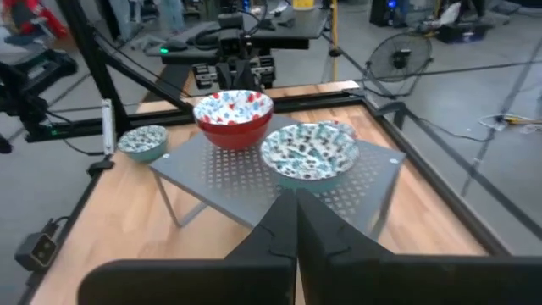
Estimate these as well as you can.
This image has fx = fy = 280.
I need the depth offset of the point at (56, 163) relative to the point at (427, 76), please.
approx. -0.83 metres

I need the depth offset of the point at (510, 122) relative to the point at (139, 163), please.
approx. 1.49 metres

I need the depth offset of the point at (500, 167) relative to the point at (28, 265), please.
approx. 1.34 metres

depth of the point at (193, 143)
approx. 0.46 metres

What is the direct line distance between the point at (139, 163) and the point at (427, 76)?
approx. 3.21 metres

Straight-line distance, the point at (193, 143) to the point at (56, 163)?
approx. 2.30 metres

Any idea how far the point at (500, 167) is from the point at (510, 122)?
approx. 0.66 metres

